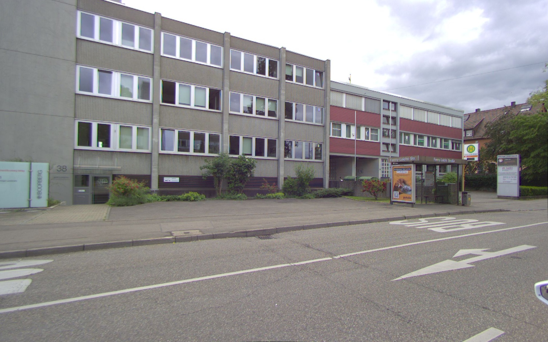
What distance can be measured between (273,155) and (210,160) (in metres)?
5.39

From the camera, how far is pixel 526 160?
1160 inches

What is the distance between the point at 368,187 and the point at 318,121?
9.83 m

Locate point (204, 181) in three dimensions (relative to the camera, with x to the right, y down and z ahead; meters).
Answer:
(-5.30, 0.64, 20.74)

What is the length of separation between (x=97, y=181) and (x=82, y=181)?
2.13 meters

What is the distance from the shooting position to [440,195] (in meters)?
16.8

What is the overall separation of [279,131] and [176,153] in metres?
8.42

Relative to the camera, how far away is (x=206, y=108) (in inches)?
817

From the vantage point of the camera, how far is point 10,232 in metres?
7.07

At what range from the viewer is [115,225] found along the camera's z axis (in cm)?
817

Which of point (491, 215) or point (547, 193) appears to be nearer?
point (491, 215)

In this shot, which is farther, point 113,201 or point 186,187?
point 186,187

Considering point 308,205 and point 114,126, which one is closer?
point 308,205

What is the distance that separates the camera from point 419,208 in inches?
521

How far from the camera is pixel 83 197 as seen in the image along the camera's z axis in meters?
17.2

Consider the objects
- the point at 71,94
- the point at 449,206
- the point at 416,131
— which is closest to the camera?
the point at 449,206

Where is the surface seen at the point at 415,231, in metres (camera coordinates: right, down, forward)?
(4.16, 1.69, 8.39)

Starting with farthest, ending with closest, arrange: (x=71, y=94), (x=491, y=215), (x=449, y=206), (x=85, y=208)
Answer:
(x=71, y=94), (x=449, y=206), (x=491, y=215), (x=85, y=208)

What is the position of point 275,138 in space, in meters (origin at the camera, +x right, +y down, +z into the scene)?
(-0.05, -2.79, 23.68)

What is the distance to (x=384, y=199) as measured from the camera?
1759 centimetres

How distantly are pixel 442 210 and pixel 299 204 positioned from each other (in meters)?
6.63

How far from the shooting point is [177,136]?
24450mm

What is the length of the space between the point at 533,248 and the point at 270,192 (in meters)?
15.6
